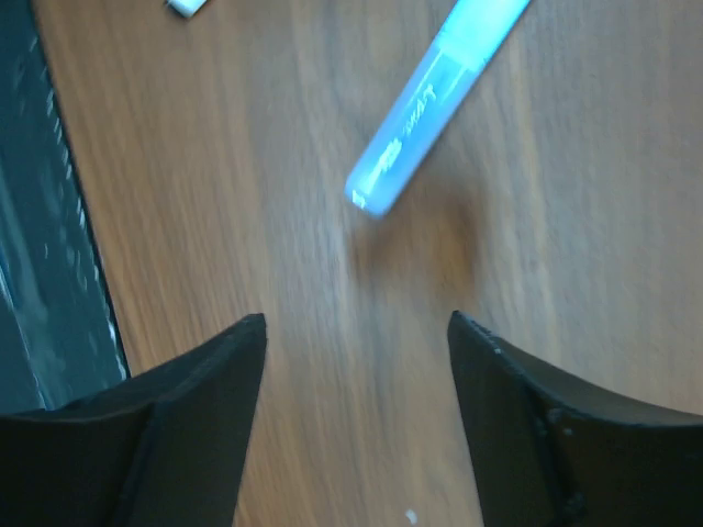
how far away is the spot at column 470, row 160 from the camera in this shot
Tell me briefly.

Maybe 19.5 centimeters.

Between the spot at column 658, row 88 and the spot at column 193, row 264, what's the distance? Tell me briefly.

Straight line: 23.2 centimeters.

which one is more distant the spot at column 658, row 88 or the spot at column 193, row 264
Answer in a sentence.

The more distant is the spot at column 193, row 264.

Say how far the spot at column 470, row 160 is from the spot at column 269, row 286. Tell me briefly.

Roughly 11.8 centimeters in a straight line.

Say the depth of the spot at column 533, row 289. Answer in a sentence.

I'd estimate 20.4 centimeters.

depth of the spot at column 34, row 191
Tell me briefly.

About 23.6 centimeters.

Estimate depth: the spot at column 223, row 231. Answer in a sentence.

The depth is 22.5 centimeters.

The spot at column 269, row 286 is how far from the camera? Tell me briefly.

Estimated at 22.8 centimeters.

